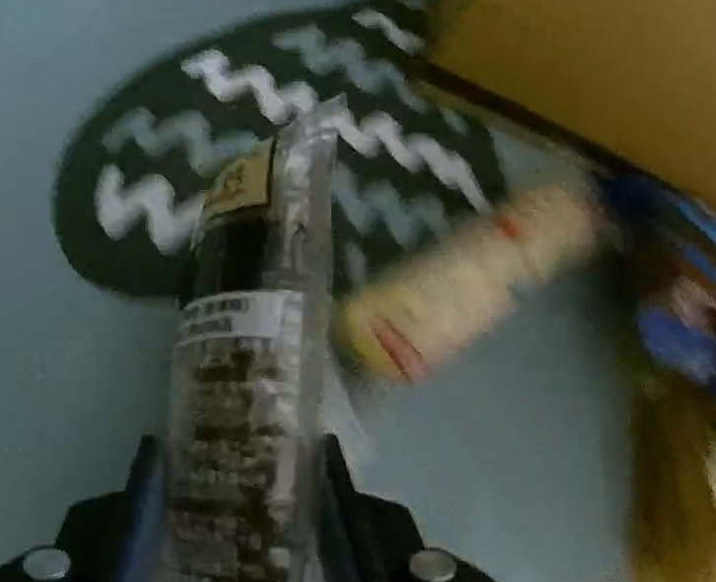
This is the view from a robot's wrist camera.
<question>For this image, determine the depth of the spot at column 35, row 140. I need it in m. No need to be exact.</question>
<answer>0.16 meters</answer>
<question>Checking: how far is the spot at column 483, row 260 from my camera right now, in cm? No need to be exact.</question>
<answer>17 centimeters</answer>
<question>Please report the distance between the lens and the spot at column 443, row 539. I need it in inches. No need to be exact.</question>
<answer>6 inches</answer>
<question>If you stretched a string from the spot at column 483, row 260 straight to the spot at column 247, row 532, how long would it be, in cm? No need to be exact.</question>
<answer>10 centimeters</answer>
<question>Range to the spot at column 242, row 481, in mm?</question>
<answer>103 millimeters</answer>
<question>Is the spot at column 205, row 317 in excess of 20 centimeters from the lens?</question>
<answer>nope</answer>
